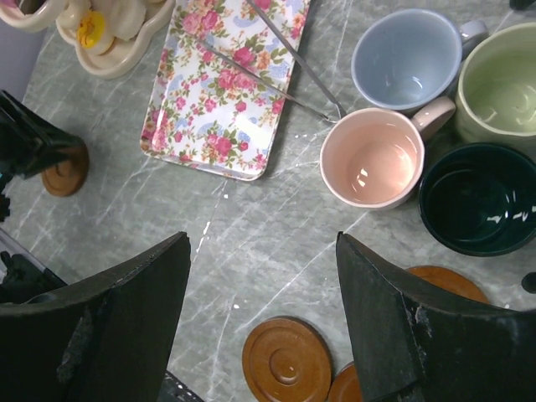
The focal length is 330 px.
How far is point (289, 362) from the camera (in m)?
0.379
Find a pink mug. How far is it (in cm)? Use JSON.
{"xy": [373, 150], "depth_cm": 36.1}
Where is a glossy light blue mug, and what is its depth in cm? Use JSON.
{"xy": [408, 56], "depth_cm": 30.7}
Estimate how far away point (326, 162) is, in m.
0.306
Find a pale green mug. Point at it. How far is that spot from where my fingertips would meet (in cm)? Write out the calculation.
Where the fingertips would meet: pixel (262, 240), depth ≈ 14.9 cm
Pale green mug: pixel (496, 95), depth ≈ 32.1 cm
Forward = object depth - fingertip depth = 32.1 - 14.9 = 17.2 cm
Right of the fingertips ≈ 22.4 cm
Down from the fingertips ≈ -12.1 cm
Total distance = √(forward² + right² + down²) = √(17.2² + 22.4² + (-12.1)²) = 30.7 cm
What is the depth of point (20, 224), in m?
0.611
